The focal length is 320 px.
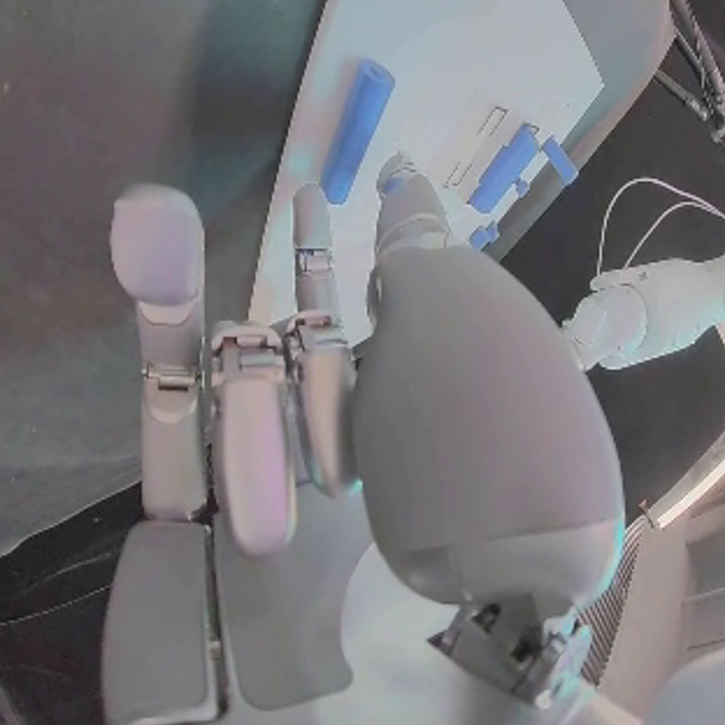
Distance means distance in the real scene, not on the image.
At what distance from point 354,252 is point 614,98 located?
0.47 metres

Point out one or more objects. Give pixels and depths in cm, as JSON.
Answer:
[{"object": "blue peg", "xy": [356, 128], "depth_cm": 10.3}]

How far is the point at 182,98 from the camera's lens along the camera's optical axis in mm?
69

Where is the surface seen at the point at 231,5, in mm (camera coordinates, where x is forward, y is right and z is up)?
(55, -36, 72)

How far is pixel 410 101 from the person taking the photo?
0.396 ft

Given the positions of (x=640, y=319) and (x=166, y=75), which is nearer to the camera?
(x=166, y=75)

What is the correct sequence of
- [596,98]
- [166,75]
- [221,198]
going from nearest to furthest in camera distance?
[166,75] < [221,198] < [596,98]

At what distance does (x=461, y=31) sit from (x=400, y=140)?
5.4 centimetres

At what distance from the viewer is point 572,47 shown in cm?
14.6

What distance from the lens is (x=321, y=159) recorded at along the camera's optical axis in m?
0.12

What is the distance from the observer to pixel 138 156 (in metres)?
0.07

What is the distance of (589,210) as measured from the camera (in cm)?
62.4

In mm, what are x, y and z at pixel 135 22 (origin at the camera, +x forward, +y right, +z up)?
(44, -56, 61)

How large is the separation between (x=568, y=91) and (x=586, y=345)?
0.25 metres

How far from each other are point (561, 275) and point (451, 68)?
0.80m

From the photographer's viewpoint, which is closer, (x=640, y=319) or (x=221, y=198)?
(x=221, y=198)

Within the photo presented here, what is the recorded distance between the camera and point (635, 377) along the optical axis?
0.82 metres

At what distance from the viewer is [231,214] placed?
0.397 feet
